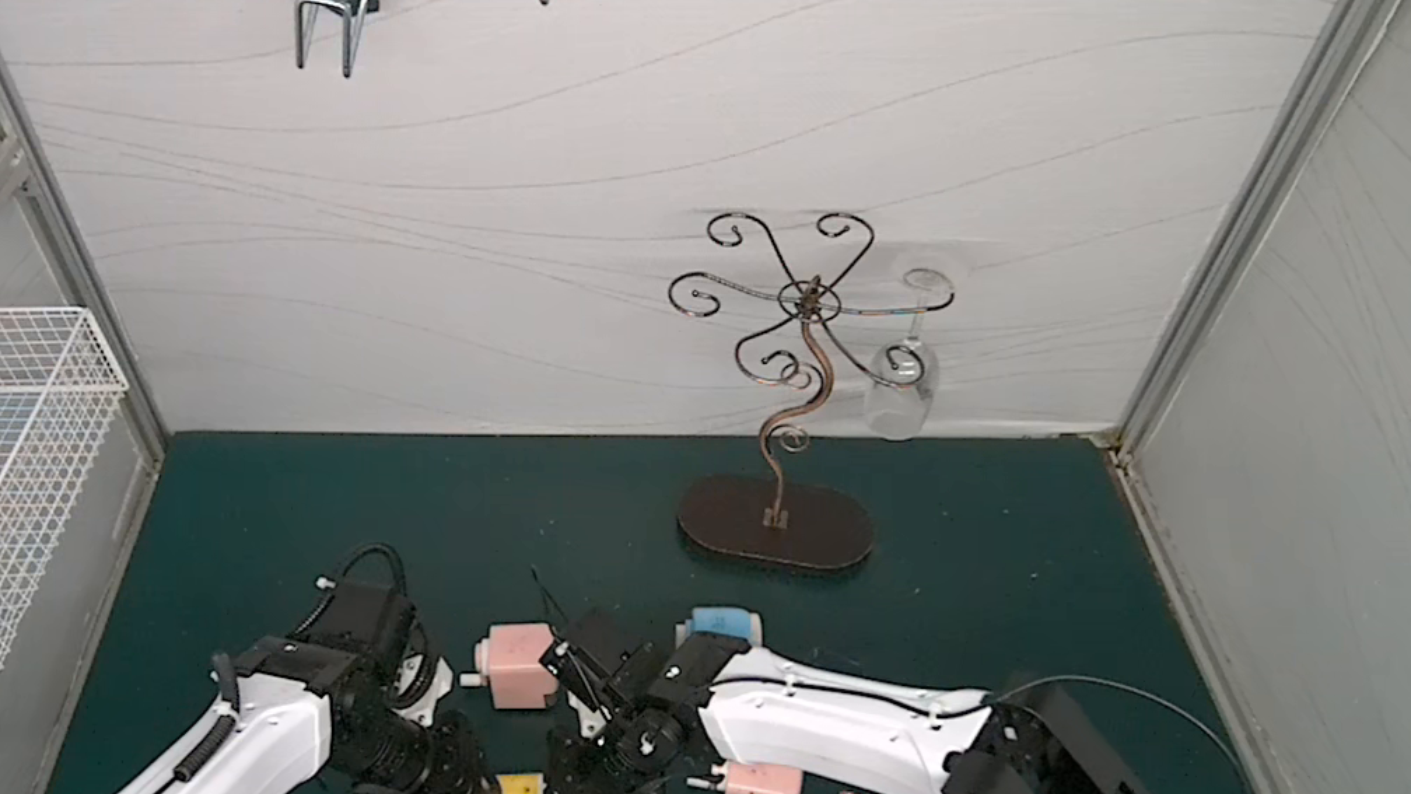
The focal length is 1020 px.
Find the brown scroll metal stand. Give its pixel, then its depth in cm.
(735, 521), 113.6 cm
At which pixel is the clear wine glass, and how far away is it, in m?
(893, 394), 1.043 m
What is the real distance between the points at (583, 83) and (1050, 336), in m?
0.602
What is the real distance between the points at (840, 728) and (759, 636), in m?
0.385
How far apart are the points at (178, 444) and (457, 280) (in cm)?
41.7
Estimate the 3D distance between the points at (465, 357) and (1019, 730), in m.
0.778
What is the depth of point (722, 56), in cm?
91.2
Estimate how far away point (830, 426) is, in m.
1.028
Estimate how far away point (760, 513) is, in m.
1.136
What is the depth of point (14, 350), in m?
0.798
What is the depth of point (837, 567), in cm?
110.2
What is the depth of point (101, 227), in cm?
103.9
